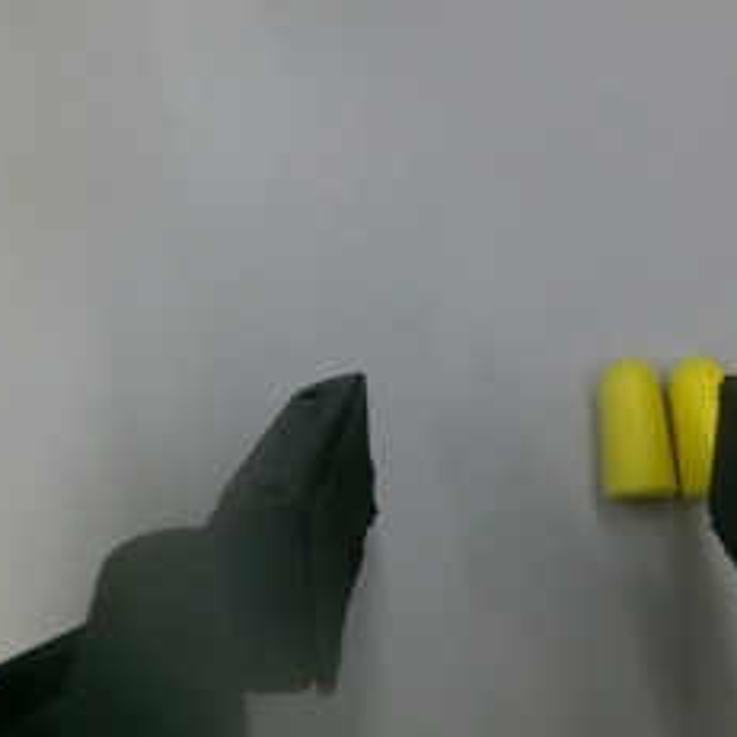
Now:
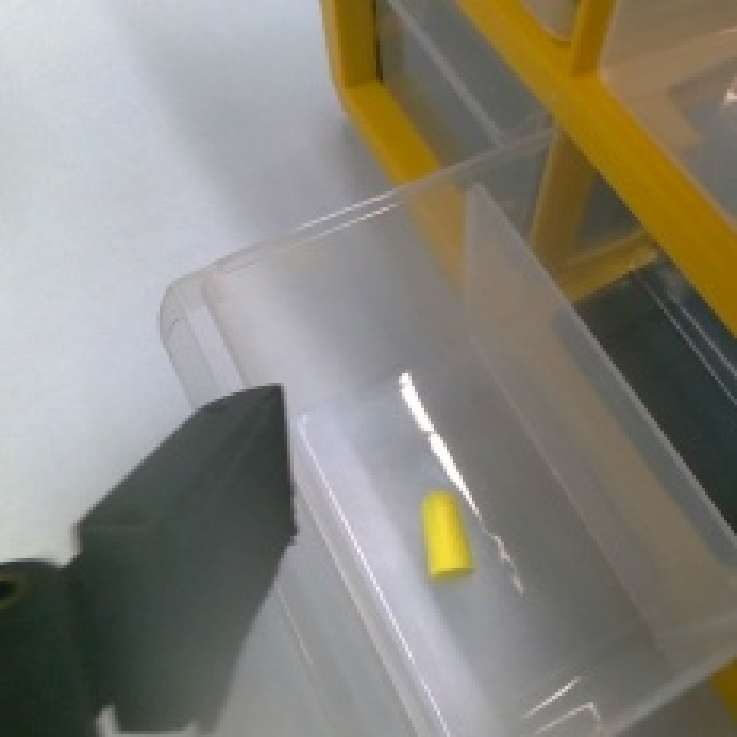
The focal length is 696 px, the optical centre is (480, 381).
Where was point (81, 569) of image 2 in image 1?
on the gripper
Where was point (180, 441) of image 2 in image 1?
on the gripper
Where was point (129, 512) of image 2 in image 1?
on the gripper
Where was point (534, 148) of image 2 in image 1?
out of view
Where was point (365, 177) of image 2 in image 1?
out of view
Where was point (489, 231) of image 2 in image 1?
out of view
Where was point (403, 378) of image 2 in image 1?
out of view
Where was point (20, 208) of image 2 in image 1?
out of view
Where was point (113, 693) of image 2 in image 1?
on the gripper
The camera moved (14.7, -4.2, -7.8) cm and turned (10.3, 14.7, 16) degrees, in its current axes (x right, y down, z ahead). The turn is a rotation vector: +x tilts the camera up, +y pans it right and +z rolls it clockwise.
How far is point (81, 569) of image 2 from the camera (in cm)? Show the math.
Match in image 1: it moves with the camera, so can't triangulate
Depth by eye ≈ 6.3 cm
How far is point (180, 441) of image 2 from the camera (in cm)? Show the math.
Match in image 1: it moves with the camera, so can't triangulate
Depth by eye ≈ 8.1 cm
